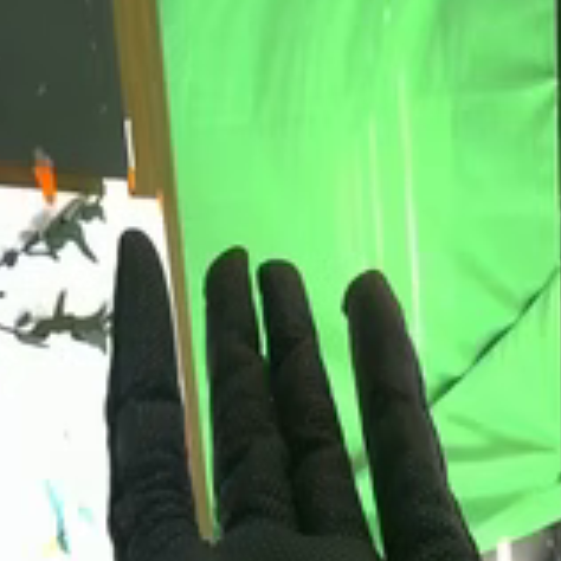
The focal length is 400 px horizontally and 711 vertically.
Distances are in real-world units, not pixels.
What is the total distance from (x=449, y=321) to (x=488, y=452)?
0.32m

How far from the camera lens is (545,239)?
1313mm

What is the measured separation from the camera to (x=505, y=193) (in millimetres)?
1299

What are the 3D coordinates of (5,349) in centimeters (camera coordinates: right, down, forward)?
(-13.7, 2.0, 20.8)

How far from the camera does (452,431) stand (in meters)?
1.36

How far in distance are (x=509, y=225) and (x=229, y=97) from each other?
0.97 m

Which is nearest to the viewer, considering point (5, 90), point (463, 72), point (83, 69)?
point (5, 90)

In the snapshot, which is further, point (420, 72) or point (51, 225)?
point (420, 72)

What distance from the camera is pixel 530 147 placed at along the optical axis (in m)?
1.30

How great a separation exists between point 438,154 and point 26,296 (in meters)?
1.28

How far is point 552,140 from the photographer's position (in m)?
1.30

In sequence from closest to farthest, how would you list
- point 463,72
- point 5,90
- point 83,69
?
point 5,90
point 83,69
point 463,72

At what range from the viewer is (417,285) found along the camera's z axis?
1311 mm

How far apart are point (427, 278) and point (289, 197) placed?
0.49m

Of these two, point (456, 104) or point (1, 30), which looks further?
point (456, 104)

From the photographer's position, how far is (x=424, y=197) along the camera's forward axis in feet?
4.26

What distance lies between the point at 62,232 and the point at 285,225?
3.534 feet

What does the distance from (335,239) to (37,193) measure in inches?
44.15

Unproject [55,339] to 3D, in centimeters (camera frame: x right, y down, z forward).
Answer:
(-13.3, 2.0, 24.5)

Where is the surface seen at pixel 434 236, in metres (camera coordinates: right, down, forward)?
(0.514, -0.083, 1.303)

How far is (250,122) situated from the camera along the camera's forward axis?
1321 millimetres

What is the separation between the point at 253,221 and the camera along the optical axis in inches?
52.34

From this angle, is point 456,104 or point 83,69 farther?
point 456,104
